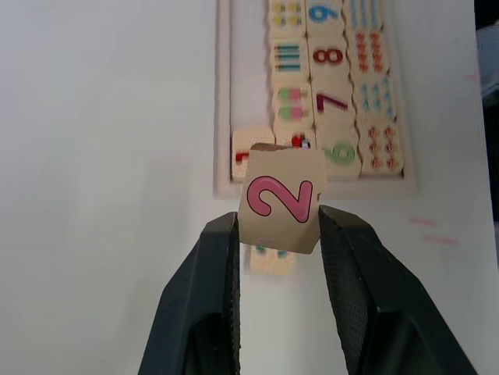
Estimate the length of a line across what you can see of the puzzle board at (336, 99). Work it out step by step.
Physical size ≈ 13.1 cm
Edges: (216, 99), (402, 99)
Apparent size = 402 - 216 = 186 px
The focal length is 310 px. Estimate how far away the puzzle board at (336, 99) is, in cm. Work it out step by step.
Depth = focal length × physical size / apparent size = 310 × 13.1 / 186 = 21.8 cm
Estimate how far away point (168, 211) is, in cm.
19.8
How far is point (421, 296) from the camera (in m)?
0.061
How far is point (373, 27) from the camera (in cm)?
22.5
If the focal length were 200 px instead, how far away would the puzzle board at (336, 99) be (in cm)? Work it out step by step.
Depth = focal length × physical size / apparent size = 200 × 13.1 / 186 = 14.1 cm
